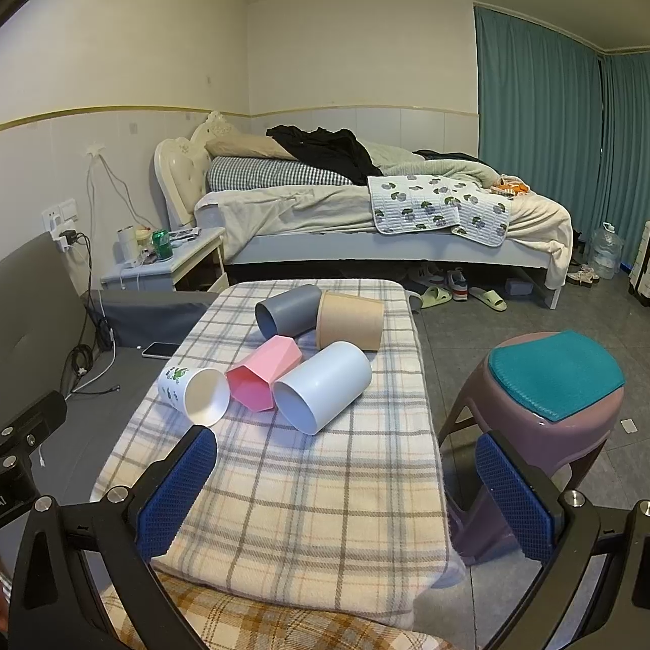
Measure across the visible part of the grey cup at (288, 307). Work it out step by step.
Physical size: about 7.2 cm
Edge pixels: (283, 292), (300, 336)
Size in pixels = sqrt((300 - 283)^2 + (336 - 292)^2) = 47 px
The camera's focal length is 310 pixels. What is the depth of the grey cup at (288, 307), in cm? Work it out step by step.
Distance = focal length * physical size / size in pixels = 310 * 7.2 / 47 = 47.5 cm
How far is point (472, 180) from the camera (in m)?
1.470
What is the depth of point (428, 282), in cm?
163.8
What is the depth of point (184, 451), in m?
0.084
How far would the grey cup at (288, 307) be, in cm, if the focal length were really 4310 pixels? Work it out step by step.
Distance = focal length * physical size / size in pixels = 4310 * 7.2 / 47 = 660.3 cm
